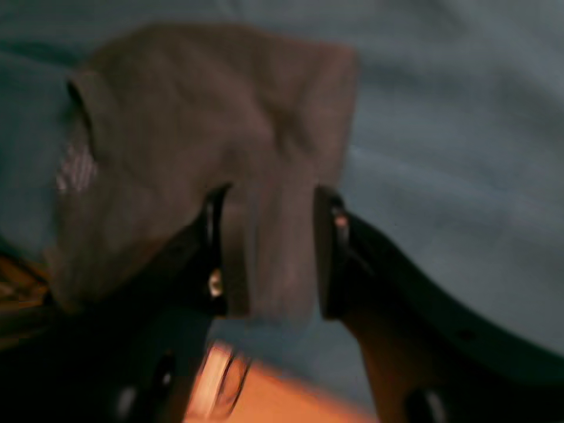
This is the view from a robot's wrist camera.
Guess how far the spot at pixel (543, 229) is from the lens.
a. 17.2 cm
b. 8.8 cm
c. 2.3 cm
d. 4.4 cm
a. 17.2 cm
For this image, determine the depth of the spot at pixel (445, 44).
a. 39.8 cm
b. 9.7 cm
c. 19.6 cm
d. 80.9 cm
c. 19.6 cm
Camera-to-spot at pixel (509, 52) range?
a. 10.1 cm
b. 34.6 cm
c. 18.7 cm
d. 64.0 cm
c. 18.7 cm
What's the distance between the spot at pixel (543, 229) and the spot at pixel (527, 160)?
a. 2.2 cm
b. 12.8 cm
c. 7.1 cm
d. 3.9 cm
d. 3.9 cm
